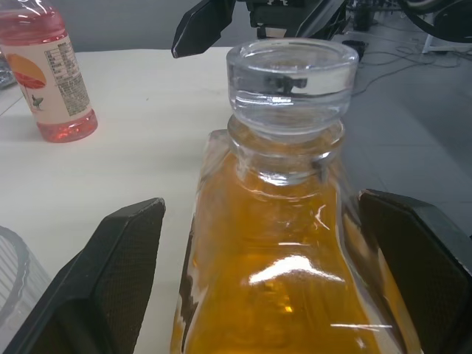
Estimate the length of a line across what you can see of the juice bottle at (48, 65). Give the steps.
True size ≈ 5.8 cm
Edge pixels: (16, 77), (74, 57)
Size in pixels = √((74 - 16)² + (77 - 57)²) = 61 px
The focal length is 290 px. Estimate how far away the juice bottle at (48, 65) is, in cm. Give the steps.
Depth = focal length × true size / size in pixels = 290 × 5.8 / 61 = 27.6 cm
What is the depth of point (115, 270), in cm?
6.3
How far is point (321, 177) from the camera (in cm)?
9.6
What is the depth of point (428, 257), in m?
0.065
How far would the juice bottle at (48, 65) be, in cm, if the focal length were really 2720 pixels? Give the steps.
Depth = focal length × true size / size in pixels = 2720 × 5.8 / 61 = 258.6 cm
